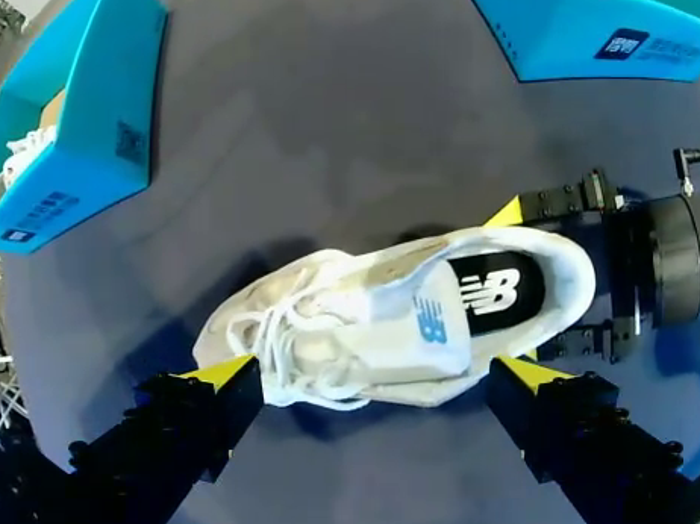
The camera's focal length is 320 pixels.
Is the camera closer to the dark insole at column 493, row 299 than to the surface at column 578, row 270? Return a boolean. False
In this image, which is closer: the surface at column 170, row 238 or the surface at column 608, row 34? The surface at column 608, row 34.
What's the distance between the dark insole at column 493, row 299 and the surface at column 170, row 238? Approx. 305 millimetres.
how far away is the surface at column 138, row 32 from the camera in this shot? Approx. 258 millimetres.
